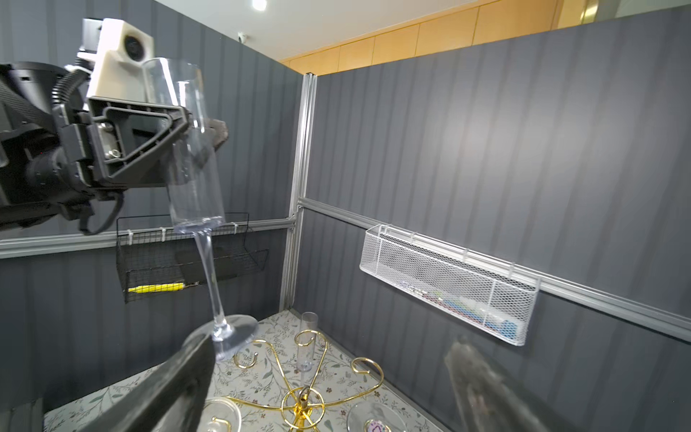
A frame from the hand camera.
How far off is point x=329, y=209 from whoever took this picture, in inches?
37.0 in
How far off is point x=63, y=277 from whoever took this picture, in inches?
22.8 in
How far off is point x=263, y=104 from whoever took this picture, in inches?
34.1 in
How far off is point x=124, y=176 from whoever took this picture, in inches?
7.8 in
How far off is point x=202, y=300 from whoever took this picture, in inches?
33.1 in
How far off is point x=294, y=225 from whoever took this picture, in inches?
41.6 in
